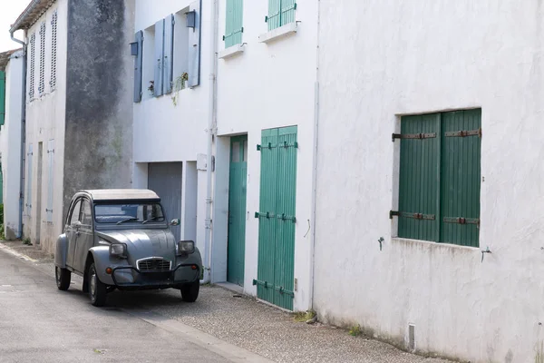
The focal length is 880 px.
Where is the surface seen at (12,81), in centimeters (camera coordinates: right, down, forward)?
(-865, -334, 2936)

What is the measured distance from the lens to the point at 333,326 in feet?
35.3

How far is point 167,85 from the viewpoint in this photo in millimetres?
17938

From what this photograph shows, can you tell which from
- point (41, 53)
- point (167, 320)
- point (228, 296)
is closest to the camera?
point (167, 320)

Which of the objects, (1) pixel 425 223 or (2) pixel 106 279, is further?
(2) pixel 106 279

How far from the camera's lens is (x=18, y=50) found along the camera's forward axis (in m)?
29.9

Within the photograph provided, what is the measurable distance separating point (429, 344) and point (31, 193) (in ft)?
64.5

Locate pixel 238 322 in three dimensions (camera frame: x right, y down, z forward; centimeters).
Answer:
(-43, 179, 1121)

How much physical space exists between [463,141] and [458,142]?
0.10 m

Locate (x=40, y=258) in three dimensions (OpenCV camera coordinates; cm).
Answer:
(-560, 185, 2130)

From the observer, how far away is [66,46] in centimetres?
2067

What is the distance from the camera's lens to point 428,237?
29.9ft

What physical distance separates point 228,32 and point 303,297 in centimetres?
524

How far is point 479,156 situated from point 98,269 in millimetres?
6072

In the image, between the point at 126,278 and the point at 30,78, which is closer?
the point at 126,278

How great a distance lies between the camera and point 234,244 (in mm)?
14945

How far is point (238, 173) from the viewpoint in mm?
14773

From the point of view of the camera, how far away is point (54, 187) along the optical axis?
21891 millimetres

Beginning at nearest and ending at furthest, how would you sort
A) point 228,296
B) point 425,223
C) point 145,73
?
1. point 425,223
2. point 228,296
3. point 145,73

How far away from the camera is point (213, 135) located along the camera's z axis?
1528cm

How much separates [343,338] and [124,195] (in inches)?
208

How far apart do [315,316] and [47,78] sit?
1483cm

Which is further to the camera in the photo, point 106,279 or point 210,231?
point 210,231
